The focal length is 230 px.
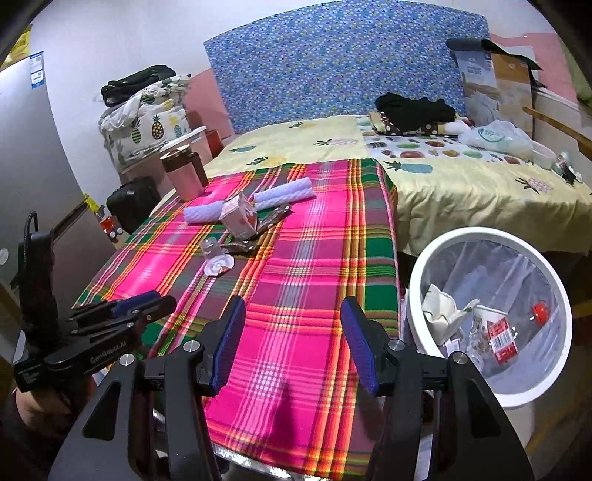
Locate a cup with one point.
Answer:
(483, 318)

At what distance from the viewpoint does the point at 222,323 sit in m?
0.087

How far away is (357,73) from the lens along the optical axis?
1.025 meters

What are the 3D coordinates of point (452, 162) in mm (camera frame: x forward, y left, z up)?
(570, -531, 270)

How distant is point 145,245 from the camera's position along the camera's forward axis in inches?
16.47

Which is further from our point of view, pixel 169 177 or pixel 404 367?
pixel 169 177

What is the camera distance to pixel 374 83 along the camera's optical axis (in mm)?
1038

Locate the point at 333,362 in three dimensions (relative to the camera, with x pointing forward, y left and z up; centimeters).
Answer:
(17.5, -3.8, -10.0)

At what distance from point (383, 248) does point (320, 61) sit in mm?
1353

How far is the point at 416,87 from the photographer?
37.69 inches

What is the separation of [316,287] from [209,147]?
1.382 meters

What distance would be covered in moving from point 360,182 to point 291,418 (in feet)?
1.282

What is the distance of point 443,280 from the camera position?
0.276 metres

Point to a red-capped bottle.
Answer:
(518, 326)

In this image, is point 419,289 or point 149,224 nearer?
point 419,289

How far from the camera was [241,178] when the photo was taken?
0.556 meters

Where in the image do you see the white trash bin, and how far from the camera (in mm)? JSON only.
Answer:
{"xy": [418, 274], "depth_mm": 214}

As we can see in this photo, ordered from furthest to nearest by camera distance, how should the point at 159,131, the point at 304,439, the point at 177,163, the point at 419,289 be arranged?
the point at 159,131
the point at 177,163
the point at 419,289
the point at 304,439

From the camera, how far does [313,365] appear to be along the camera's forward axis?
177 millimetres

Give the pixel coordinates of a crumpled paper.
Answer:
(440,315)

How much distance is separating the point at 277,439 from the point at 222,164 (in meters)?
1.049
